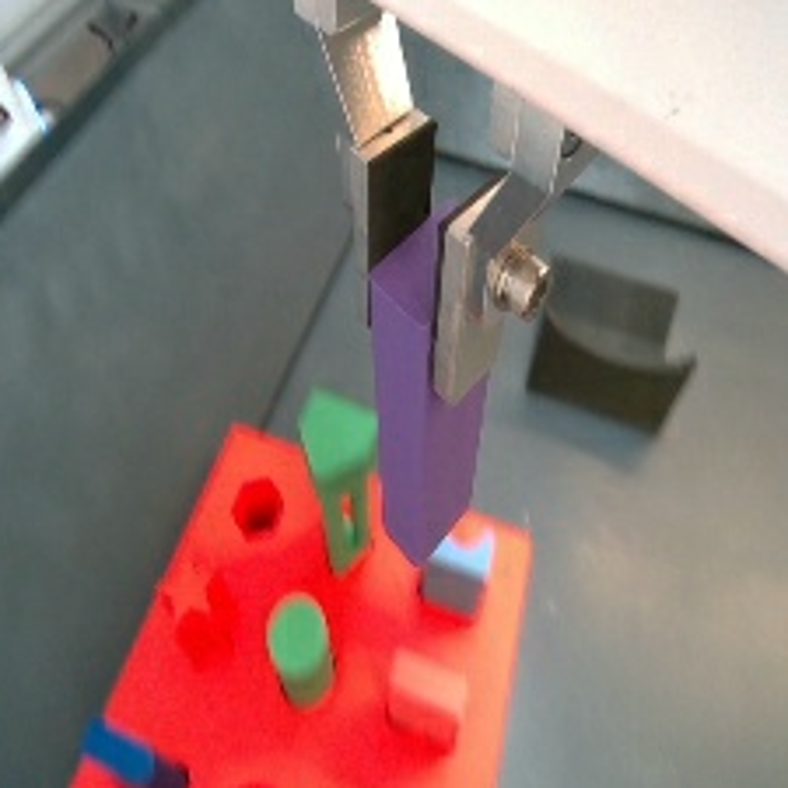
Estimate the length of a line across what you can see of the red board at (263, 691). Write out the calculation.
True size: about 23.0 cm
Edges: (136, 644), (497, 780)
Size in the image = sqrt((497 - 136)^2 + (780 - 644)^2) = 386 px
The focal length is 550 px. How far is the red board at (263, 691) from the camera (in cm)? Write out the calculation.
Distance = focal length * true size / size in the image = 550 * 23.0 / 386 = 32.8 cm
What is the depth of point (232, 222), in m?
0.47
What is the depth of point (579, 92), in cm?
6.8
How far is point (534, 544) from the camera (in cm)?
43.6
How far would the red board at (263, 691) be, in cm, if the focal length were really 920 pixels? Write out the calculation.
Distance = focal length * true size / size in the image = 920 * 23.0 / 386 = 54.8 cm
